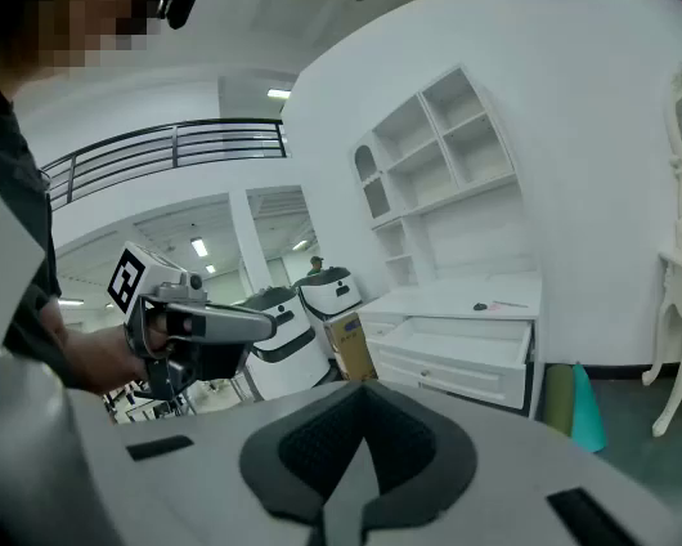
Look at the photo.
**I want to know how far the drawer located at <465, 339> is from the camera. Round it.**
approx. 69 centimeters

**how far apart the surface at <449, 251> and the drawer located at <465, 339>
Round it.**
approx. 72 centimeters

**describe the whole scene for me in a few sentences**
it's a wide, tilted view of a bright white room with a white desk and shelf unit against the wall, one of its drawers pulled open. on the left, someone in a dark top has a gripper-like device with a black and white marker strapped to their hand, and behind it are two rounded white and black machines and a cardboard box. there's a balcony with a dark railing above, and dark gripper jaws fill the bottom of the view.

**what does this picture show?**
a fisheye view from a gripper of a white room with a shelved desk that has an open drawer, and a person on the left wearing a handheld device.

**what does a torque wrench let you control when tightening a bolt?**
how much turning force you apply

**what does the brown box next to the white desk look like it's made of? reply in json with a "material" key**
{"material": "cardboard"}

